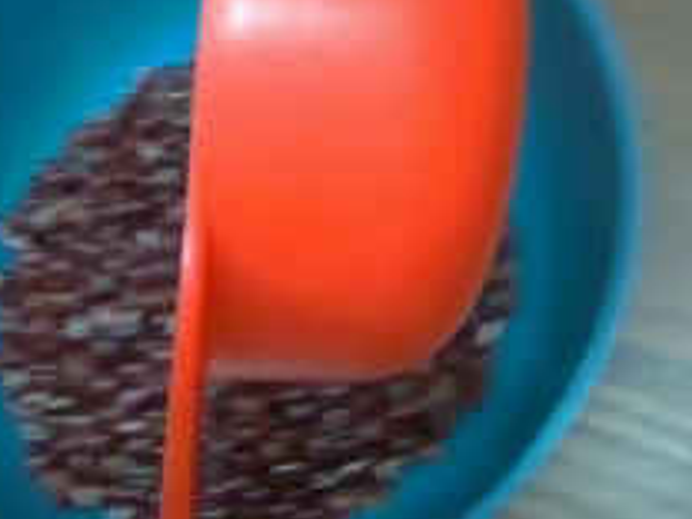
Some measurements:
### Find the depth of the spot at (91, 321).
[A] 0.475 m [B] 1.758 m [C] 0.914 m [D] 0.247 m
D

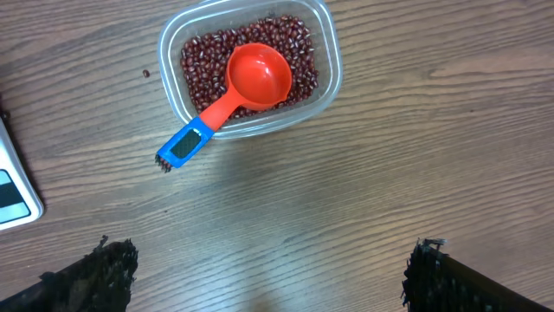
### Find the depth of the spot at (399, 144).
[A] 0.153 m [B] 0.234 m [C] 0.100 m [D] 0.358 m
D

